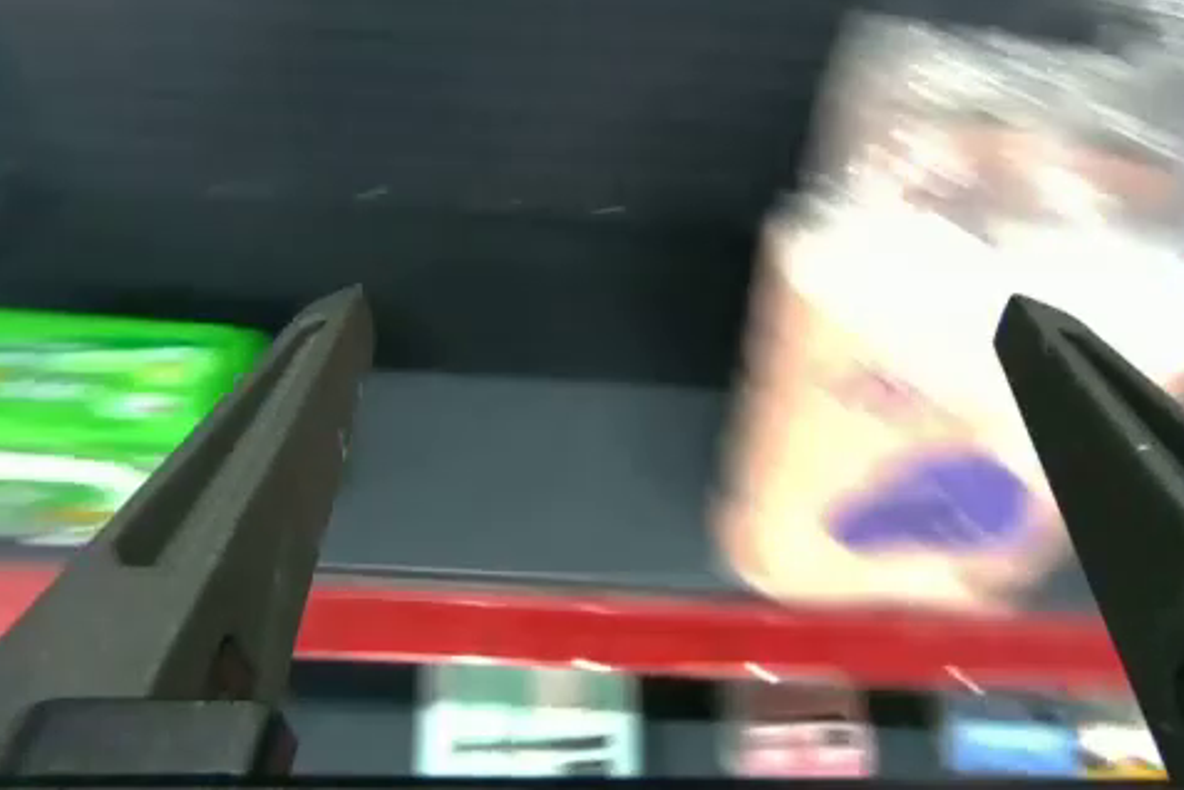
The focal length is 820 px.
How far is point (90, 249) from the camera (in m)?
0.525
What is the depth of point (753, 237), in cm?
57.5
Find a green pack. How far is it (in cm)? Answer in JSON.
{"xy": [16, 413], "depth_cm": 32.6}
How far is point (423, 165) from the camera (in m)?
0.545
